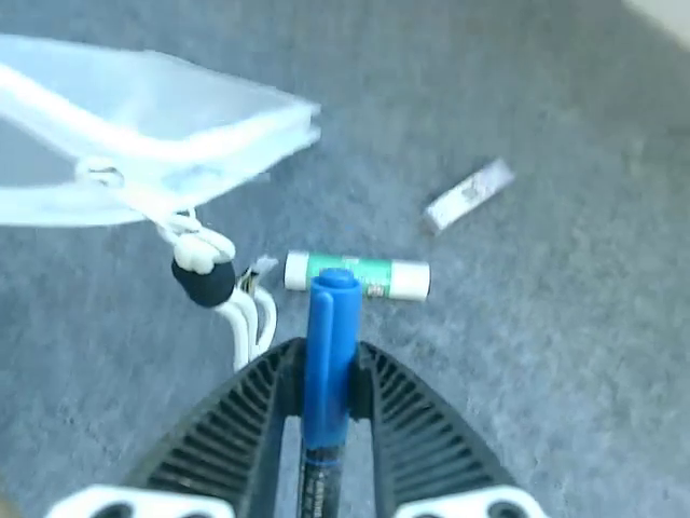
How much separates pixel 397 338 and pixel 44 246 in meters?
0.209

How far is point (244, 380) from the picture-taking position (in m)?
0.110

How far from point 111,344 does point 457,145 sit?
0.242 m

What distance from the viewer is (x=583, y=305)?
294mm

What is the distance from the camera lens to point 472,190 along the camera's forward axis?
301 mm

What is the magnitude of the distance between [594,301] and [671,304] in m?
0.049

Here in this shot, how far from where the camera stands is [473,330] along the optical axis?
283 millimetres

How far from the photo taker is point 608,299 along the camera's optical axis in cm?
29.7

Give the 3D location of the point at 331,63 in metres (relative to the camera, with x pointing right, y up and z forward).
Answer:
(-0.018, 0.135, 0.336)

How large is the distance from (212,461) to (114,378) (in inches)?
8.09

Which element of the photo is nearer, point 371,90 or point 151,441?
point 151,441

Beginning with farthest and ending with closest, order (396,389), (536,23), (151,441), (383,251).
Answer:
(536,23), (383,251), (151,441), (396,389)

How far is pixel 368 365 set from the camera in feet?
0.391

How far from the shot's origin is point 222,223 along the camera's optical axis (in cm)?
29.2

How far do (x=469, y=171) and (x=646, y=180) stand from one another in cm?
12.1

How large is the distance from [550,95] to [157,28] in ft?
0.903

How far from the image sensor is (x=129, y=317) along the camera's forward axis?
0.270 m

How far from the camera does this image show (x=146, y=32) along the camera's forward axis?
1.084 ft

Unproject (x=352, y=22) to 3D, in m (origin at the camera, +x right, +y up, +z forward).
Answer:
(-0.005, 0.169, 0.348)

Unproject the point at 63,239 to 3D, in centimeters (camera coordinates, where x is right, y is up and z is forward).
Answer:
(-17.1, 1.2, 28.2)

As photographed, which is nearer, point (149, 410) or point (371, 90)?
point (149, 410)

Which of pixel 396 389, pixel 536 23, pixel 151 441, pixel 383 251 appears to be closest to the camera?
pixel 396 389
